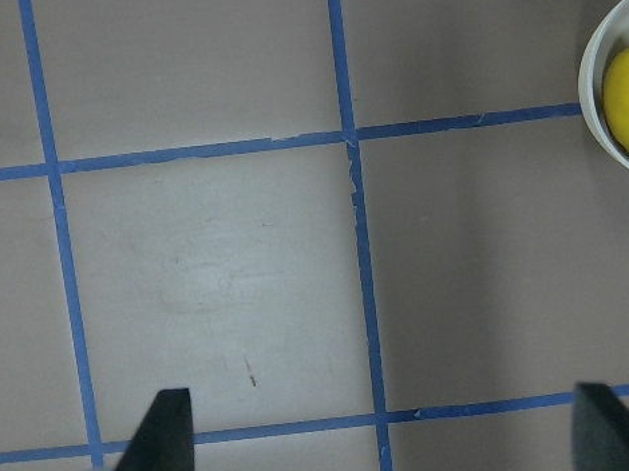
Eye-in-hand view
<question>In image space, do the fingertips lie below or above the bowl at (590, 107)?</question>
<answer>In the image, the fingertips are below the bowl at (590, 107).</answer>
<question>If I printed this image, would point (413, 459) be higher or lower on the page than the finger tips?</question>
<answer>Point (413, 459) is lower in the image.</answer>
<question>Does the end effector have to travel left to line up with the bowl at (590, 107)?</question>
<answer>no</answer>
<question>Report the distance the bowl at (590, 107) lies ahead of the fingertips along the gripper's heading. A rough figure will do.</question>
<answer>The bowl at (590, 107): 0.29 m.</answer>
